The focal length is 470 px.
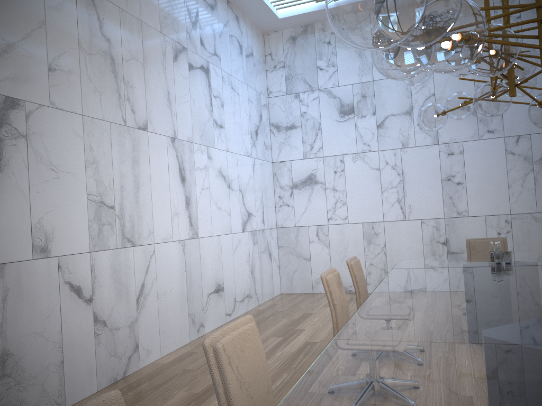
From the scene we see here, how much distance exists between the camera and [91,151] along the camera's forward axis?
435 cm

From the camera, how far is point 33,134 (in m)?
3.74

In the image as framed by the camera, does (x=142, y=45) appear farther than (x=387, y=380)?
Yes

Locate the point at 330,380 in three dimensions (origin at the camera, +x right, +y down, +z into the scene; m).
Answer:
(0.22, 0.66, 1.75)

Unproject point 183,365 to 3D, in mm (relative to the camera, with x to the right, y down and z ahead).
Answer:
(-897, 1667, 4809)

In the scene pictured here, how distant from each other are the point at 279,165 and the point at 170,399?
5.63m

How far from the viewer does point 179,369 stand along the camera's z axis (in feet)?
15.4

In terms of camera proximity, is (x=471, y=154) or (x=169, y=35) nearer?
(x=169, y=35)

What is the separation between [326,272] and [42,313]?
2263 mm

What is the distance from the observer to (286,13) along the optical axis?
8.35 metres

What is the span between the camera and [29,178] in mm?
3674

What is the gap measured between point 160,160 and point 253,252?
2.90 metres

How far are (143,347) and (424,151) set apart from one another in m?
5.57

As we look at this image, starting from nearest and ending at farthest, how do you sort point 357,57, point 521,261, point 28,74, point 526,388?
1. point 526,388
2. point 28,74
3. point 521,261
4. point 357,57

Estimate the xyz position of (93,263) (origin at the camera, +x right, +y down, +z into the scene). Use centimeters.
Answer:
(-161, 55, 427)

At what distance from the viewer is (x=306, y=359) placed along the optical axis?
4747 mm

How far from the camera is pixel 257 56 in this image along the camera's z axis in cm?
863

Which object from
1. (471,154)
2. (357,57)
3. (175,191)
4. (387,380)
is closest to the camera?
(387,380)

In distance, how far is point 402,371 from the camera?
1.79 meters

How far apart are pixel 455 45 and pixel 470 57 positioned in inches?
3.6

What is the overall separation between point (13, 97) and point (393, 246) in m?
6.34

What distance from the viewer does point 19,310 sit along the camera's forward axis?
11.5 feet
